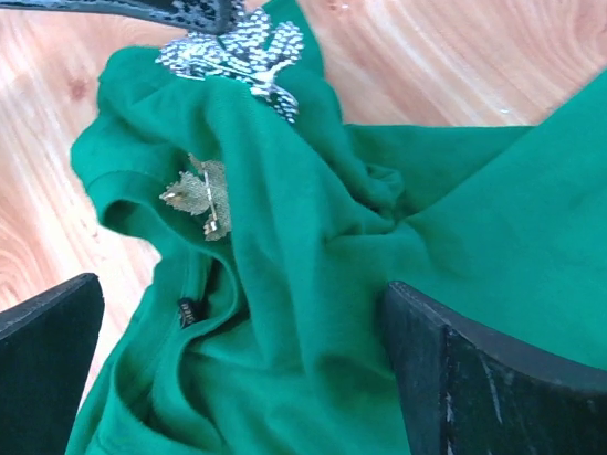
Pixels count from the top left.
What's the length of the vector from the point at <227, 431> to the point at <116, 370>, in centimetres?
Roughly 6.2 cm in a straight line.
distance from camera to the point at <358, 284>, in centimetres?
It's 17.1 cm away.
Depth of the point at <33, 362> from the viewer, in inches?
Around 3.8 in.
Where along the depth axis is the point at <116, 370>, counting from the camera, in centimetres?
Looks like 22.7 cm.
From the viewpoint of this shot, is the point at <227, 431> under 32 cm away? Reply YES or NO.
YES.
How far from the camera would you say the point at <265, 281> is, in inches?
Close to 7.2 in.
